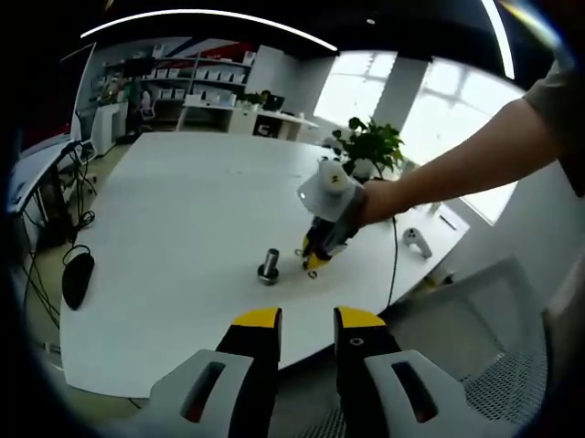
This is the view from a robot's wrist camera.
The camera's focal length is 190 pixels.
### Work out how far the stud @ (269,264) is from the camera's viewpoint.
29.9 cm

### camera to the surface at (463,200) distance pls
182.9 cm

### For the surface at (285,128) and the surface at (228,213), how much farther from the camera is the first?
296.6 cm

